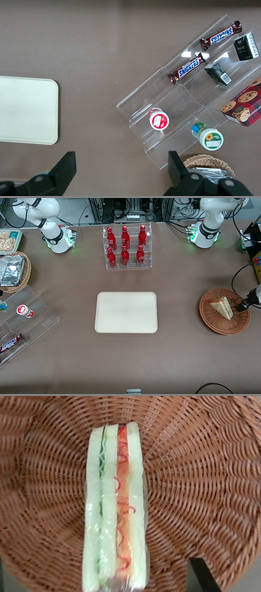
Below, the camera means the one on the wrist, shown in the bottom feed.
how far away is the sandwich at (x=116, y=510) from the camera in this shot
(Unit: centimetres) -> 26.4 centimetres
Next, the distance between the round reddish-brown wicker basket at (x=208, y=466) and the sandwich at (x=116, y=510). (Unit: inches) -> 4.7 inches
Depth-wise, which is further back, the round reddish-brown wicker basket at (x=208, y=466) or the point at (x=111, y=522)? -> the round reddish-brown wicker basket at (x=208, y=466)
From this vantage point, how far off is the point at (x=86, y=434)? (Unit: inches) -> 12.5 inches
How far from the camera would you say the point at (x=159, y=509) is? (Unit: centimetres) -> 34.6 centimetres
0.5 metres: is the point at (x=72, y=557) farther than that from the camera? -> no
